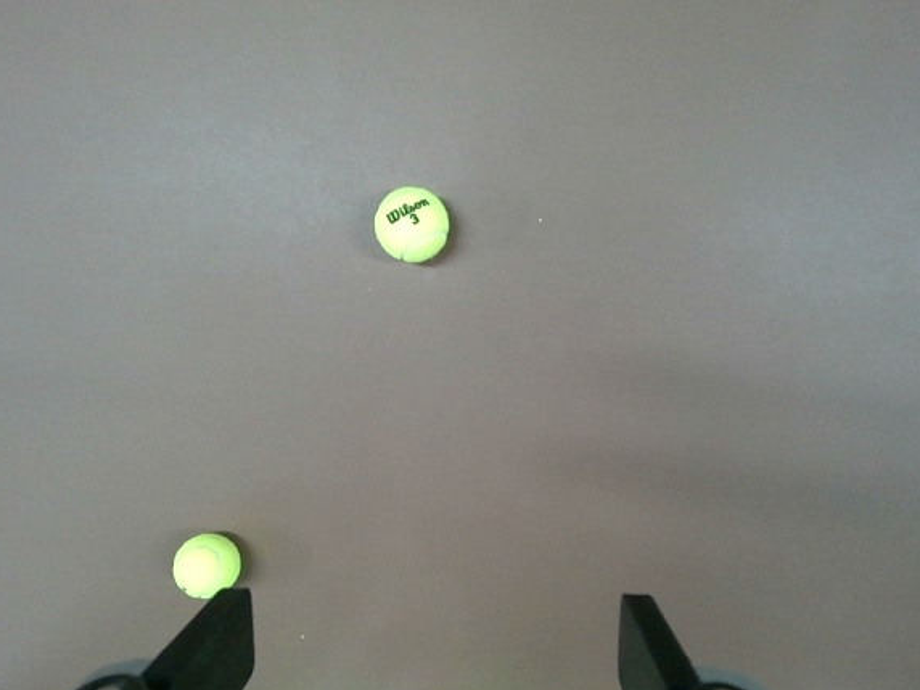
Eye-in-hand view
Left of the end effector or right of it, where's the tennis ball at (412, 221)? left
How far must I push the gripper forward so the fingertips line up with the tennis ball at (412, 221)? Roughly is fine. roughly 409 mm
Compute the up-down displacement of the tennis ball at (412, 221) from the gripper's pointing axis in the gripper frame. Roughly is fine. 180 mm up
